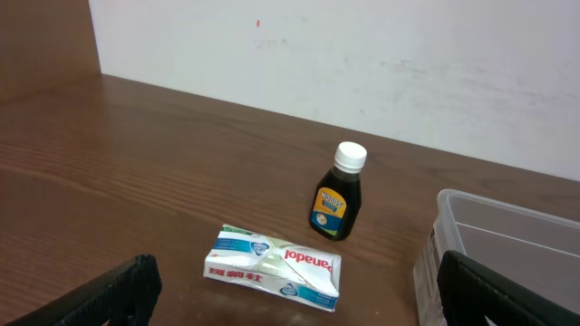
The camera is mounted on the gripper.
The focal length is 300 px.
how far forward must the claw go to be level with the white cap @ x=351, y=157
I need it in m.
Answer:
0.19 m
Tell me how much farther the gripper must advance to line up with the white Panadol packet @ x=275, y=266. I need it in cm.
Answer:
12 cm
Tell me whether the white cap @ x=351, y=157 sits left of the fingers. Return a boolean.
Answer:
false
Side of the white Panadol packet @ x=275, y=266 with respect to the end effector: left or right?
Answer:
left
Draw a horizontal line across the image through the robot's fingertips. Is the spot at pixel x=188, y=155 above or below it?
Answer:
above
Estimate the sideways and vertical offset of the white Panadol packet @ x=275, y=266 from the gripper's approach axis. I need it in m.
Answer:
left 0.01 m, then down 0.12 m
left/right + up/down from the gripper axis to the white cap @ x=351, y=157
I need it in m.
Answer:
right 0.06 m, then down 0.05 m
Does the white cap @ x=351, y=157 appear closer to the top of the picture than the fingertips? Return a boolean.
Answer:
true
